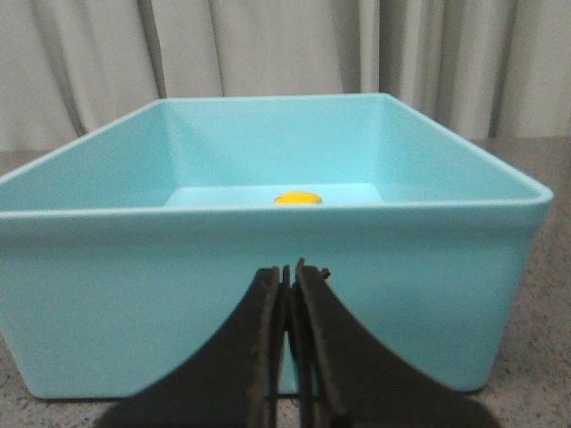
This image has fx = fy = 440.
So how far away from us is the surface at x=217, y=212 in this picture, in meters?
0.165m
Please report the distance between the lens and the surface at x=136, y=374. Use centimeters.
20.1cm
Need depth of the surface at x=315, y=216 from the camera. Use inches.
6.5in
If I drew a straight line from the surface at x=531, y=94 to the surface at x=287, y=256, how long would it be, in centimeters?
65.1cm
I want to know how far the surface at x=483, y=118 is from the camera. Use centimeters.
68.3cm
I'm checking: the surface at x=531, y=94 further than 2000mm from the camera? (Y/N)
N
